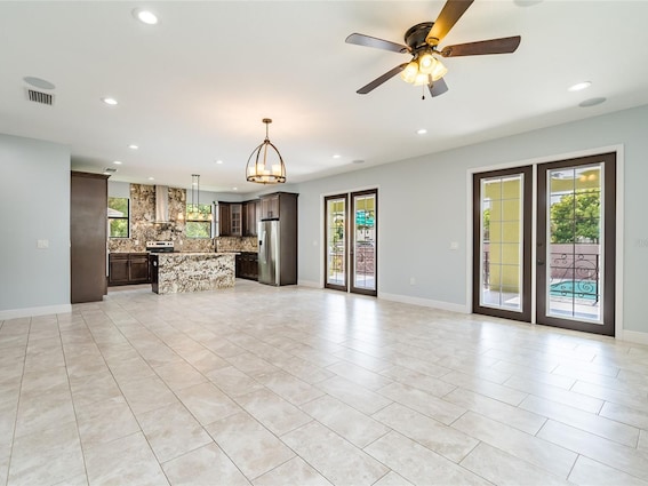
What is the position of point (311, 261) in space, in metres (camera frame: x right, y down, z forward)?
(-0.36, 0.50, 8.70)

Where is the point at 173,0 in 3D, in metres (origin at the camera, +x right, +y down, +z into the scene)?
(-1.01, -1.61, 2.10)

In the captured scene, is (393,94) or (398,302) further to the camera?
(398,302)

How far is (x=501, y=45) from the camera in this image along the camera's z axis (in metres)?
2.18

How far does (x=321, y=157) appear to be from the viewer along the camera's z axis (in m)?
6.21

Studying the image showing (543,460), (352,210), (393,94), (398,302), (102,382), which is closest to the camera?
(543,460)

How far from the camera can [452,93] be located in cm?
359

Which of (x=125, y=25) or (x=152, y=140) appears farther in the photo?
(x=152, y=140)

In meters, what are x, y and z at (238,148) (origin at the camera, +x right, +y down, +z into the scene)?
(-1.50, -1.65, 5.52)

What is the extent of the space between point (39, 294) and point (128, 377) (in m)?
3.55

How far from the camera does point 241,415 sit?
224 centimetres

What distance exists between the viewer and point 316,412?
2310 mm

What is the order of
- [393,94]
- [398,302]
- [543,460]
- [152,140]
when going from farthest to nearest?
[398,302], [152,140], [393,94], [543,460]

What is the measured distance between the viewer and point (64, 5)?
6.94 feet

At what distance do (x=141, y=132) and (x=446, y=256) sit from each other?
5.41 m

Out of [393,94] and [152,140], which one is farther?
[152,140]

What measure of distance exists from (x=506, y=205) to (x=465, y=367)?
3.15 metres

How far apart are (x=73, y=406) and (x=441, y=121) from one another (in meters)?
4.95

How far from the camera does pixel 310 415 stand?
7.44 ft

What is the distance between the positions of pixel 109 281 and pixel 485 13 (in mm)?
9553

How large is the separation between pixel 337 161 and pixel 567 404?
525 cm

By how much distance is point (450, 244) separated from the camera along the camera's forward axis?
5.83 meters

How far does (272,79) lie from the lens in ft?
10.3
